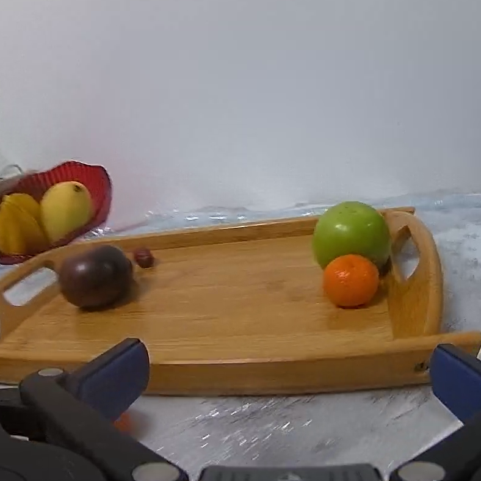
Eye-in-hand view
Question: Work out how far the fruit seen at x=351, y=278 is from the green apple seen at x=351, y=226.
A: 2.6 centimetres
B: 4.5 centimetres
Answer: B

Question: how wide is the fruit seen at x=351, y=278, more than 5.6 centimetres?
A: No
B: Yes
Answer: A

